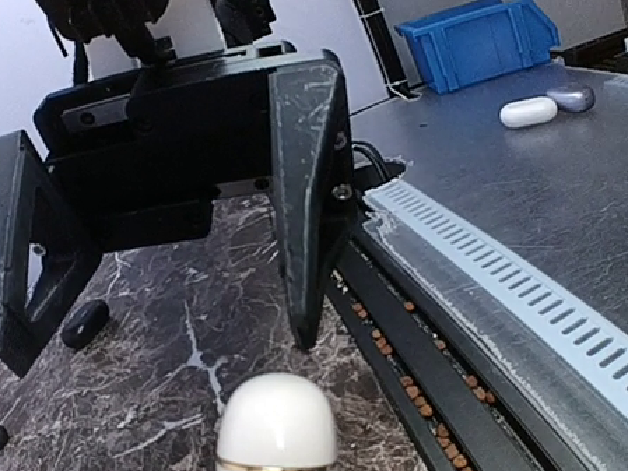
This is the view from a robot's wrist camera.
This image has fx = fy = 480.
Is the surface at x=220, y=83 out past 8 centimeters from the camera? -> Yes.
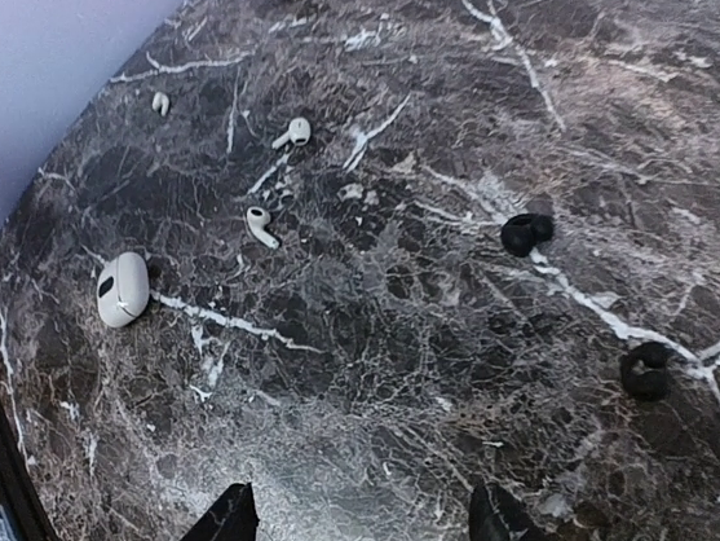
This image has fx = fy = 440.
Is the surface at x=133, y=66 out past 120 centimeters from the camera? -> No.
